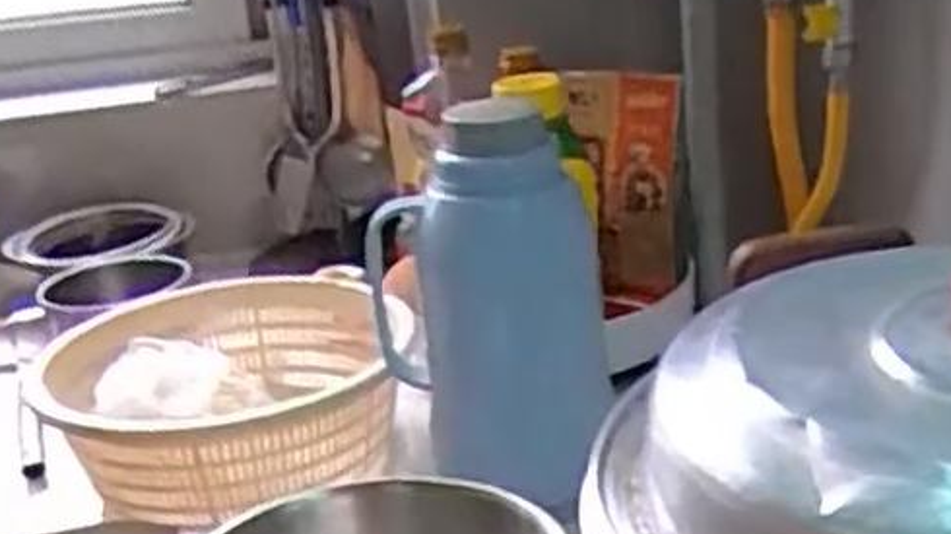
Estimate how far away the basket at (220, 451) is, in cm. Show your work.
Edge pixels: (29, 407), (371, 299)
True span ≈ 28.1 cm
Span in pixels = sqrt((371 - 29)^2 + (407 - 299)^2) = 359 px
Focal length ≈ 1290 px
Distance = focal length * true span / span in pixels = 1290 * 28.1 / 359 = 101.0 cm
